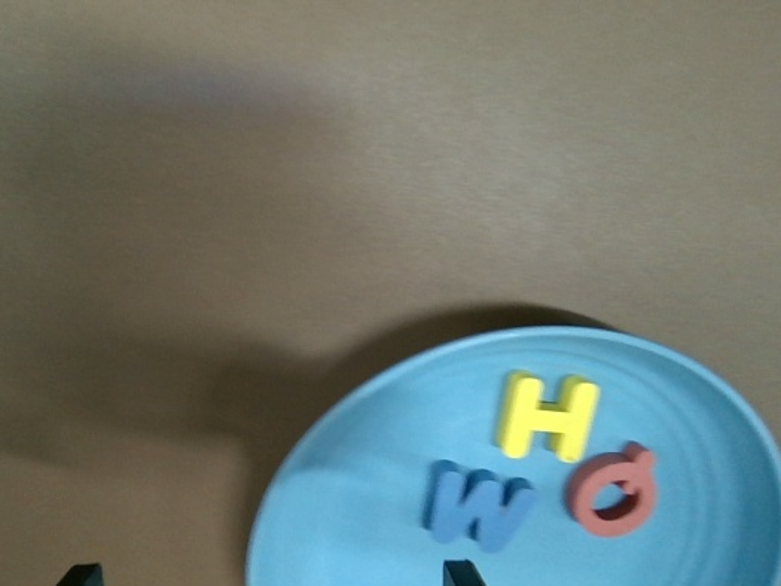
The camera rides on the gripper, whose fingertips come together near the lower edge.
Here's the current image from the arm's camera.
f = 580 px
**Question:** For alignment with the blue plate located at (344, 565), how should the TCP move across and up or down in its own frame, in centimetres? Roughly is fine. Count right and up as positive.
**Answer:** [2, -3]

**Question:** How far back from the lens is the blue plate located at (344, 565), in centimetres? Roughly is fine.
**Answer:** 23

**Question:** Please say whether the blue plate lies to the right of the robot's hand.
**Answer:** yes

